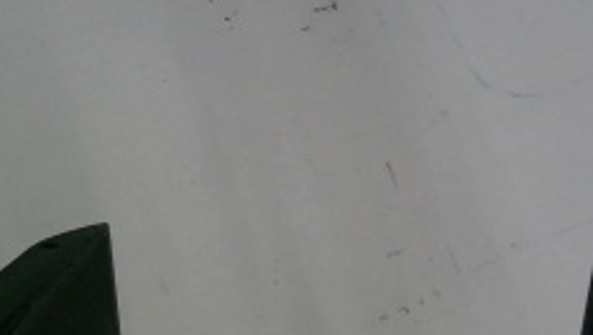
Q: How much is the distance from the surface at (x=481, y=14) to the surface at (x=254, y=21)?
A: approximately 5 in
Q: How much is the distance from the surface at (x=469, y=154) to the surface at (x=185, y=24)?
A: approximately 6 in
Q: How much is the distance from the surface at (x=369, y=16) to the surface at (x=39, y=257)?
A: approximately 10 in
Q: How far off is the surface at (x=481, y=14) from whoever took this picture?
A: approximately 12 in
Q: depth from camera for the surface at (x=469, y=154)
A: approximately 11 in
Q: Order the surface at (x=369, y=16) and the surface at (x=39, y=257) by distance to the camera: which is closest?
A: the surface at (x=39, y=257)
